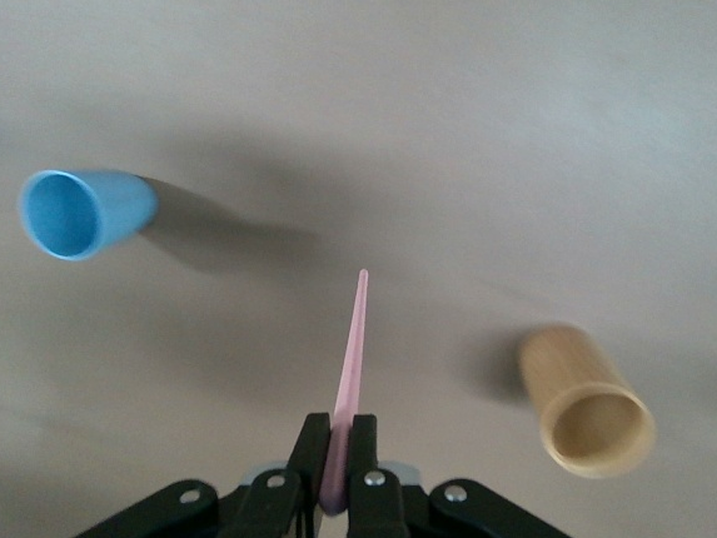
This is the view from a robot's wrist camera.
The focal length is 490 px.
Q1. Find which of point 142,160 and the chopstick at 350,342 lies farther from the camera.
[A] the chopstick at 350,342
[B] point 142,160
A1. B

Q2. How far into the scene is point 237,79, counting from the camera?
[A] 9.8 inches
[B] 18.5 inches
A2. B

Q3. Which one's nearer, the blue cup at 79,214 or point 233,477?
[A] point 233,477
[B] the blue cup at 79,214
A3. B

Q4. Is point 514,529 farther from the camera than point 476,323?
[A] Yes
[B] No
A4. B

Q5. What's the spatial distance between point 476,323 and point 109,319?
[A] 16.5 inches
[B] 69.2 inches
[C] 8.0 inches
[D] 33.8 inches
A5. A

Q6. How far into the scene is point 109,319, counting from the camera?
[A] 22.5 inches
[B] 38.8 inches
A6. A

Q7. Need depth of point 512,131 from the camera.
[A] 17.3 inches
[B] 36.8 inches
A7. A

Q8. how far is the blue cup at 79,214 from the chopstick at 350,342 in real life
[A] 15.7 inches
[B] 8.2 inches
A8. A

